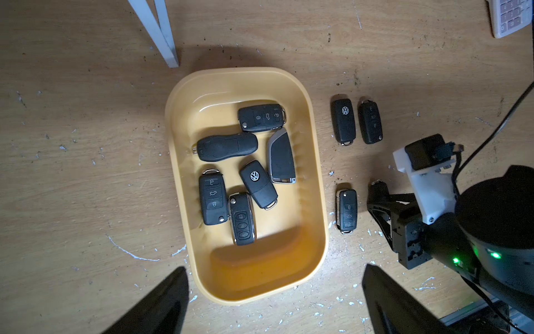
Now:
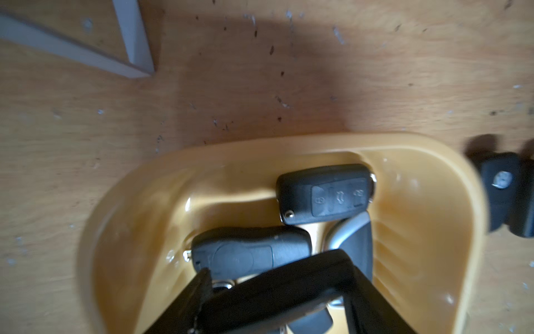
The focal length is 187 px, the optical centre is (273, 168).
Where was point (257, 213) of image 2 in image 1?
[229, 132]
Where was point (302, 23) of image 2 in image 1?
[242, 47]
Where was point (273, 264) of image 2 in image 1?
[238, 149]
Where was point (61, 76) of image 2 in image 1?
[137, 67]
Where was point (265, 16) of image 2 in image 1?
[226, 45]
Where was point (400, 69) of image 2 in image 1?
[289, 65]
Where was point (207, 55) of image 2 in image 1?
[202, 59]
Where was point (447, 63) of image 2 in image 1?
[309, 63]
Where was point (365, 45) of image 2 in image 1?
[271, 56]
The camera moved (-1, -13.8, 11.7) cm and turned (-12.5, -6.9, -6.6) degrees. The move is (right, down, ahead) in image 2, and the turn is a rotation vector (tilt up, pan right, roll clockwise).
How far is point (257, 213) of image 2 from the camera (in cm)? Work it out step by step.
Match in image 1: (229, 132)
Lens distortion: small
Without the rotation = (229, 132) rotated by (12.5, 6.9, 6.6) degrees = (257, 84)
Shift in y = 84 − 213 = -129 px
Pixels from centre = 84 − 168 = -84 px
Depth = (focal length × move down − pixels from centre × move ahead) / shift = (187 × (-13.8) − (-84) × 11.7) / (-129) = (-2580.6 − (-982.8)) / (-129) = -1597.8 / (-129) = 12.4 cm
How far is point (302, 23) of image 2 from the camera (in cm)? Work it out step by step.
Match in image 1: (242, 47)
Lens distortion: small, but non-square pixels can throw off triangulation
Depth ≈ 11.2 cm
